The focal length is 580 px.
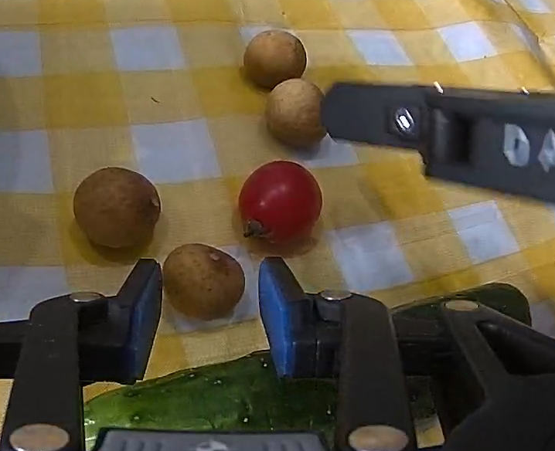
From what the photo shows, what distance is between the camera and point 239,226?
0.208 metres

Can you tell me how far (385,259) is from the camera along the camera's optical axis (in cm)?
22.2

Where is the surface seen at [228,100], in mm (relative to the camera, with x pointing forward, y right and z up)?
(239, -21, 53)

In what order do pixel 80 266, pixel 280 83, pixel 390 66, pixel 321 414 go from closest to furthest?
pixel 321 414
pixel 80 266
pixel 280 83
pixel 390 66

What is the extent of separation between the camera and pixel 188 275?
0.172m

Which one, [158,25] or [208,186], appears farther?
[158,25]

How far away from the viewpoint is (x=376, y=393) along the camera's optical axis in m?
0.076

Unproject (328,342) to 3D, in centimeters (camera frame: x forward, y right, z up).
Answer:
(10.4, 0.9, -2.2)

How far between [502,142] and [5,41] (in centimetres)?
20.8

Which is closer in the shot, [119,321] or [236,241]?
[119,321]

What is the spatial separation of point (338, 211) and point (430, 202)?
47mm

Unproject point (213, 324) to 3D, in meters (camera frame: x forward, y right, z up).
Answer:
(0.186, -0.020, -0.033)

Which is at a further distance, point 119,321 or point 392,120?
point 392,120

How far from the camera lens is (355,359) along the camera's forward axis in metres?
0.084

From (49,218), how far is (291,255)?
86mm

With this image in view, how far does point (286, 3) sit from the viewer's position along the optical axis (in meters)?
0.292

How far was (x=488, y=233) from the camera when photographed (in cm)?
24.6

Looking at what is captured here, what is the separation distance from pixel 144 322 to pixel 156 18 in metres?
0.185

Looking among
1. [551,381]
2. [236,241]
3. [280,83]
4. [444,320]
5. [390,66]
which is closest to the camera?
[551,381]

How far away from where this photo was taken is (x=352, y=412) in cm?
7.2

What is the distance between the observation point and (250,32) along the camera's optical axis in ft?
0.879

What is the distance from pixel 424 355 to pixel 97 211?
115mm

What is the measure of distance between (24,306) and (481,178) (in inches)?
5.38
